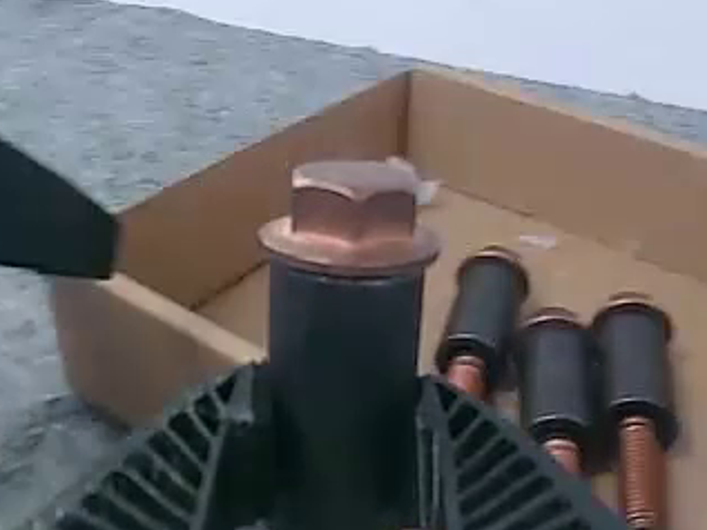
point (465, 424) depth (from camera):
0.120 meters
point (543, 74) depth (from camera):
0.415 meters
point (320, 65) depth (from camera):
0.419 meters
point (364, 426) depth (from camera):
0.121 meters
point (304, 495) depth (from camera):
0.124 meters
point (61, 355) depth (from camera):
0.237 meters
